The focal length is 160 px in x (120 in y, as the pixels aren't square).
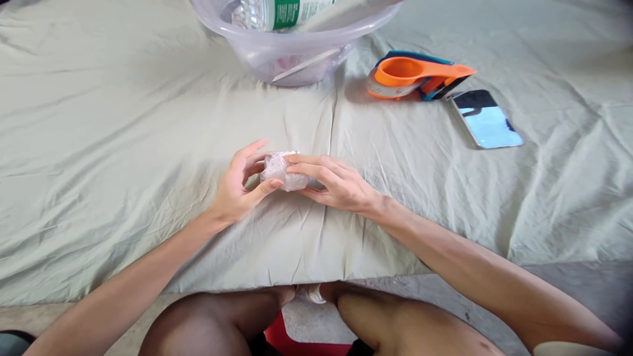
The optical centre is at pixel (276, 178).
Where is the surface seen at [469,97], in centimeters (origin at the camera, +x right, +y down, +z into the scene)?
(37.6, -21.0, 30.3)

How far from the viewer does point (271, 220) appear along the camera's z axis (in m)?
0.259

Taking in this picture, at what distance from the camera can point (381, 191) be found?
0.269 metres

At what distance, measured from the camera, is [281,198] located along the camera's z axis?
0.269 meters

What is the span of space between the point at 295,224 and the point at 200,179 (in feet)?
0.652

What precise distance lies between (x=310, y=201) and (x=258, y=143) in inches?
5.90

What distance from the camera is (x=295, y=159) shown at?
18.8 centimetres

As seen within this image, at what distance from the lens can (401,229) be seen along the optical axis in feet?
0.698

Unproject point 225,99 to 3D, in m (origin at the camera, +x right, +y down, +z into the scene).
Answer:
(-0.112, -0.231, 0.340)

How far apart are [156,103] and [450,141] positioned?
600mm

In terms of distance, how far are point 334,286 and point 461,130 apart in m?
0.602

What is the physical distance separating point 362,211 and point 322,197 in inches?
2.37

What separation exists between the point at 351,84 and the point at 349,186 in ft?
1.079

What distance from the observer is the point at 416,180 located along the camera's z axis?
0.273 metres

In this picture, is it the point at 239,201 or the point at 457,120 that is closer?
the point at 239,201

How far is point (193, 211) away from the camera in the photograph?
269 millimetres

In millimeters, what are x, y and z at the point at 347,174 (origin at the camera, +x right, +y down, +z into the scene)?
(84, -7, 184)

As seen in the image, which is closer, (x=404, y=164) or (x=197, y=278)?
(x=197, y=278)

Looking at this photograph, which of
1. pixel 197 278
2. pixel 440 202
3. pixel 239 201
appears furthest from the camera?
pixel 440 202

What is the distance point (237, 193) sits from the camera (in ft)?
0.641

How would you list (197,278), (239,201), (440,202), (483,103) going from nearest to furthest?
(239,201), (197,278), (440,202), (483,103)

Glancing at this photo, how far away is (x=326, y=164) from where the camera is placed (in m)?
0.174

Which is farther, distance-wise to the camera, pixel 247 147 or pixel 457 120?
pixel 457 120
